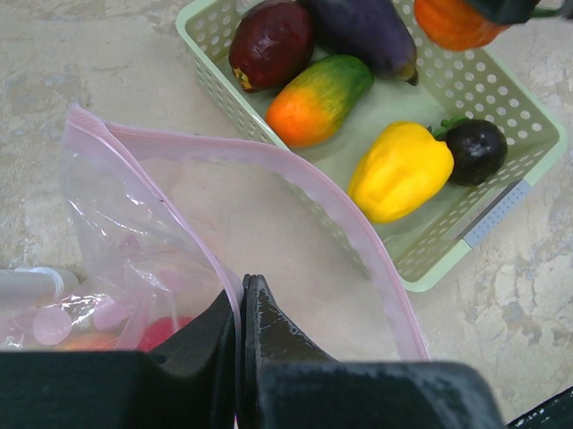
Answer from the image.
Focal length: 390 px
Of the pair the basket seen at x=430, y=277 and the purple eggplant seen at x=363, y=31, the one farther out is the purple eggplant.
From where the picture was taken, the dark red fruit seen at x=271, y=43 is about 332 millimetres away.
Taking depth into account, the dark plum seen at x=474, y=150 and the basket seen at x=430, y=277 are 135 millimetres apart.
The z-distance from the camera to the dark plum seen at x=474, y=150 is 354 millimetres.
Between the yellow pepper seen at x=400, y=170 and the surface at x=461, y=107, the one lying at greater depth is the surface at x=461, y=107.
In the comparison between the surface at x=483, y=306 and the orange-and-green fruit seen at x=320, y=98, the closer to the camera is the orange-and-green fruit seen at x=320, y=98.
The surface at x=236, y=59 is at a depth of 343 millimetres.
